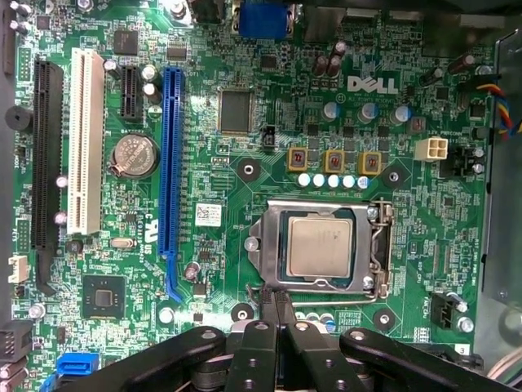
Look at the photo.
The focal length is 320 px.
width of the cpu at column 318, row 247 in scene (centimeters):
3.1
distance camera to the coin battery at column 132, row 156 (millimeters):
158
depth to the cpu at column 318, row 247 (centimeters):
16.2
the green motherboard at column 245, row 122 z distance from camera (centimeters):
16.3
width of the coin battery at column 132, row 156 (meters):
0.023
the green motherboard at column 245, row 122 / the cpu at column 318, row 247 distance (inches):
2.9
